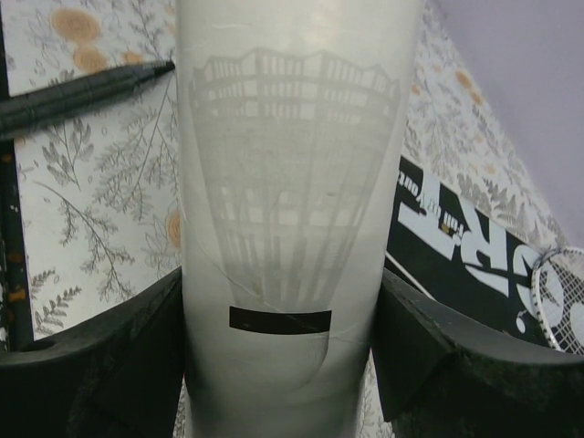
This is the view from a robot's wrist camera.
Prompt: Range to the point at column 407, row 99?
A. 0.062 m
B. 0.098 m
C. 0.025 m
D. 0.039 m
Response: B

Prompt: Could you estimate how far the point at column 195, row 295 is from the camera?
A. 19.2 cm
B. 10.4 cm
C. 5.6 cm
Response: B

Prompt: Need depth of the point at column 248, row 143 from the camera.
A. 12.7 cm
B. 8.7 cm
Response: B

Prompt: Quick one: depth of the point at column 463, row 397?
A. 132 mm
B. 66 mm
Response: B

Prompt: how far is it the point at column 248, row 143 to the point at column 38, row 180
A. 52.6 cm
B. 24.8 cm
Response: B

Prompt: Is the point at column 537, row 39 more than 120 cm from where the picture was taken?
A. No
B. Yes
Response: A

